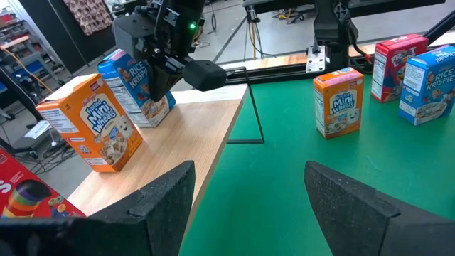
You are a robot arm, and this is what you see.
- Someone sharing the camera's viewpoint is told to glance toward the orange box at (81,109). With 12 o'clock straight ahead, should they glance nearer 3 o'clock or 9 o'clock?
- 9 o'clock
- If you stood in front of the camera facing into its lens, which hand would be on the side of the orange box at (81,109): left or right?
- right
